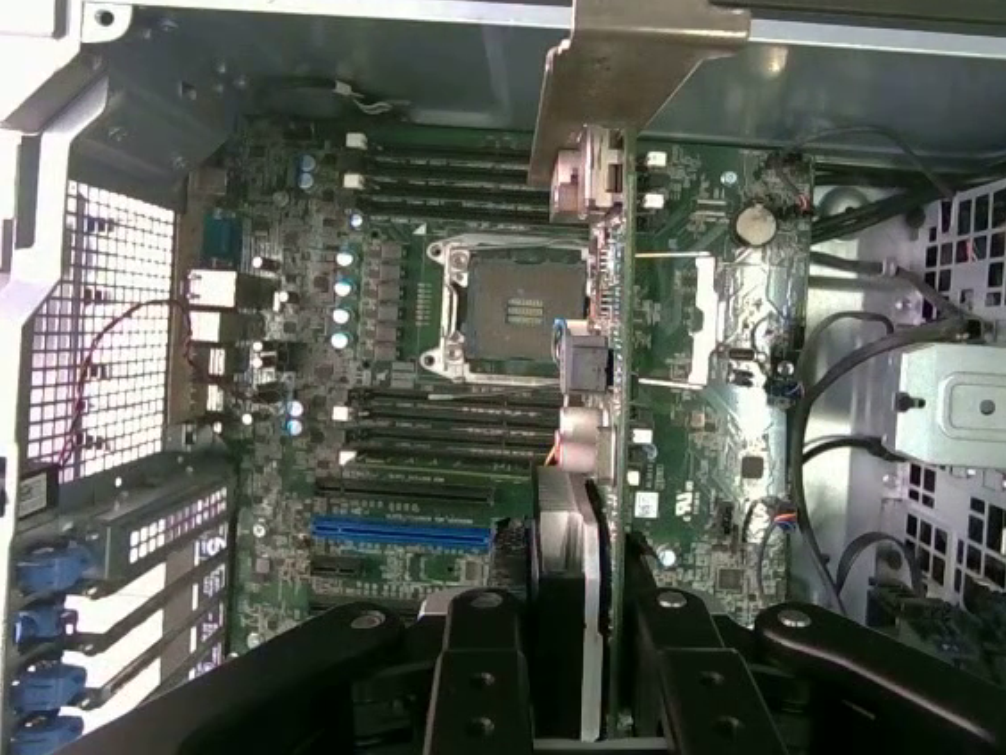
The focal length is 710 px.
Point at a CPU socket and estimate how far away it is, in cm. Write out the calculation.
Position in the image: (509, 284)
Edges: (498, 385), (508, 233)
Apparent size = sqrt((508 - 498)^2 + (385 - 233)^2) = 152 px
True size ≈ 7.7 cm
Distance from the camera = focal length * true size / apparent size = 710 * 7.7 / 152 = 36.0 cm
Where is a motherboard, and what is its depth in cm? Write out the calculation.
Position in the image: (393, 257)
Edges: (216, 383), (784, 405)
Apparent size = sqrt((784 - 216)^2 + (405 - 383)^2) = 568 px
True size ≈ 28.6 cm
Distance from the camera = focal length * true size / apparent size = 710 * 28.6 / 568 = 35.8 cm
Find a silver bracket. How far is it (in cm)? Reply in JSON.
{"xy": [973, 404], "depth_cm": 27.6}
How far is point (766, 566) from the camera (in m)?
0.357
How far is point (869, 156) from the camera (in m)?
0.355
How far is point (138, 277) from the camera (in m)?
0.295
